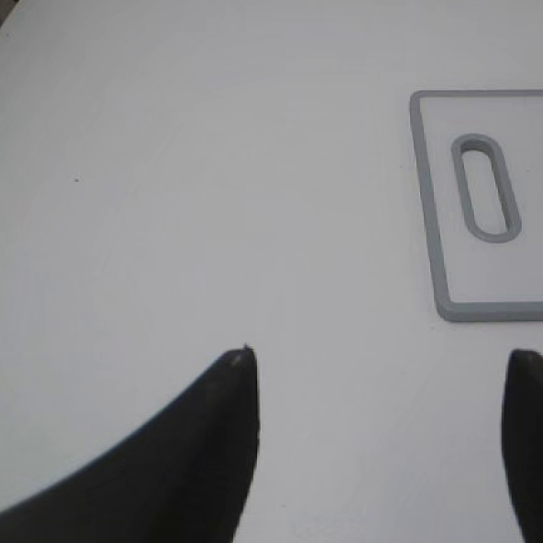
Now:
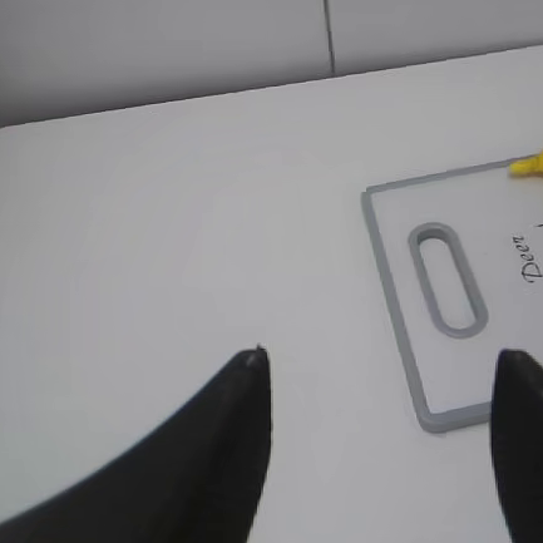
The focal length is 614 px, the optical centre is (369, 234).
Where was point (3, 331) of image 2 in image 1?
[34, 156]
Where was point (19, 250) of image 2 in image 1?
[59, 85]
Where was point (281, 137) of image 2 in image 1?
[337, 30]
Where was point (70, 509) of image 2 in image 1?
on the gripper
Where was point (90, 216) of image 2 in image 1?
[135, 68]
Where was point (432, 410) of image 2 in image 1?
[453, 299]
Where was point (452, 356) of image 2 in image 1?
[479, 258]
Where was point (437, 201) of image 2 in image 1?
[486, 116]
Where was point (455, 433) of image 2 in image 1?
[471, 327]
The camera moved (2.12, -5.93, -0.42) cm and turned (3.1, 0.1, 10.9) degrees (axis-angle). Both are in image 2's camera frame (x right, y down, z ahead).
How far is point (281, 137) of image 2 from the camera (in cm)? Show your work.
Same point in image 1: (337, 30)
Lens distortion: small
Without the rotation = (337, 30) rotated by (-3.1, -0.1, -10.9) degrees = (302, 76)
Parallax in y = 76 - 137 = -61 px
Pixels from centre = 76 - 234 = -158 px
Depth = (focal length · move down - pixels from centre · move ahead) / parallax = (614 · (-5.93) - (-158) · (-0.42)) / (-61) = (-3641.02 - 66.36) / (-61) = -3707.38 / (-61) = 60.8 cm
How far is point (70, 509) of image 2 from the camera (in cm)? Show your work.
Same point in image 1: it moves with the camera, so can't triangulate
Depth by eye ≈ 6.8 cm
